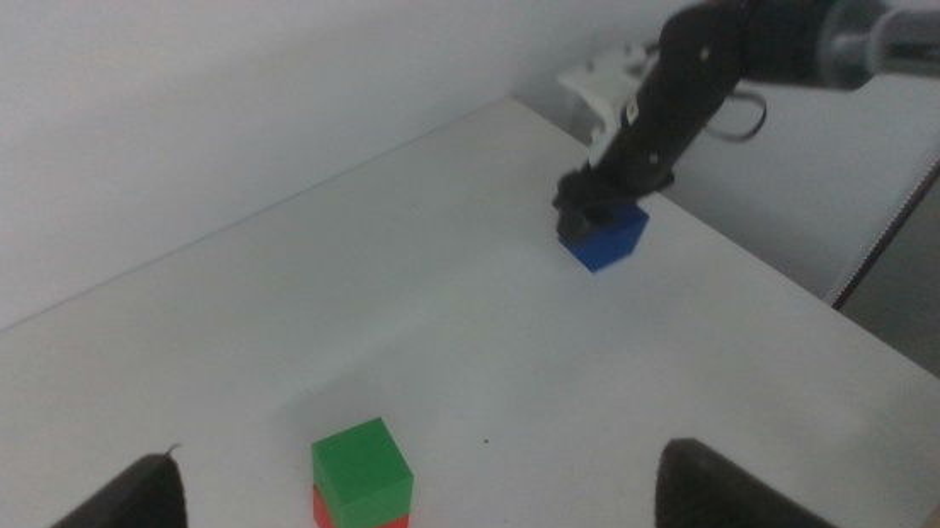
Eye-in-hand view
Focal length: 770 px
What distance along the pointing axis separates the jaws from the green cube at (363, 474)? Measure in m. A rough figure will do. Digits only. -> 0.31
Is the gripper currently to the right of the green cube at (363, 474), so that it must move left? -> Yes.
